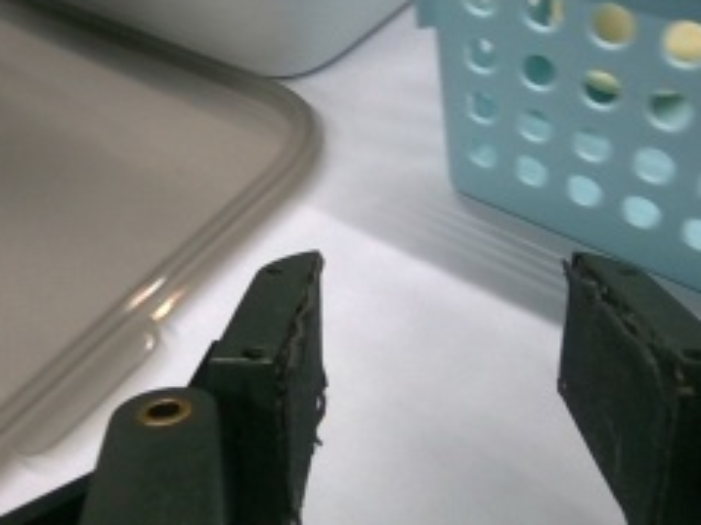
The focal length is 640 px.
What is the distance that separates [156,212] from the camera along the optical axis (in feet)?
0.68

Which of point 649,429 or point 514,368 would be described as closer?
point 649,429

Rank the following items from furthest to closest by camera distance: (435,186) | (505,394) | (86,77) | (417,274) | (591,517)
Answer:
1. (86,77)
2. (435,186)
3. (417,274)
4. (505,394)
5. (591,517)

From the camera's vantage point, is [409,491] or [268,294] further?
[409,491]

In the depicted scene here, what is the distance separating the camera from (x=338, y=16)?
23.8 centimetres

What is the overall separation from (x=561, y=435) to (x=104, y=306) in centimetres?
12.8

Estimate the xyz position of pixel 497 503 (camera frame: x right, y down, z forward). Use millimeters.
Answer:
(31, 51, 134)

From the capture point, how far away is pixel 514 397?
150mm

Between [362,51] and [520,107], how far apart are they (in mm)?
118

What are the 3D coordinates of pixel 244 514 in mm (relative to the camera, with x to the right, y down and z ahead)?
(-12, 30, 76)

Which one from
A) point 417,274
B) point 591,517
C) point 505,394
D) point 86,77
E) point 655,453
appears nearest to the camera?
point 655,453

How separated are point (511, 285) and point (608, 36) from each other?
6.8 centimetres

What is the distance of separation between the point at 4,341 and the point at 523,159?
15.1cm

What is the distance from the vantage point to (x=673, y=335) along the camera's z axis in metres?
0.07

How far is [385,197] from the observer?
20.0 centimetres

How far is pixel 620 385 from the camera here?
8.0cm

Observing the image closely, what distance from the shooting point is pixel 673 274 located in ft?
0.52

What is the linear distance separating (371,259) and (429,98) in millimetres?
78

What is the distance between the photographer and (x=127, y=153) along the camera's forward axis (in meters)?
0.23

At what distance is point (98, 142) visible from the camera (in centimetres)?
23.7

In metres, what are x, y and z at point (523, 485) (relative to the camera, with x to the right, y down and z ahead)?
(0.038, 0.048, 0.136)

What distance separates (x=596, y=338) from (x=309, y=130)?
0.501 feet
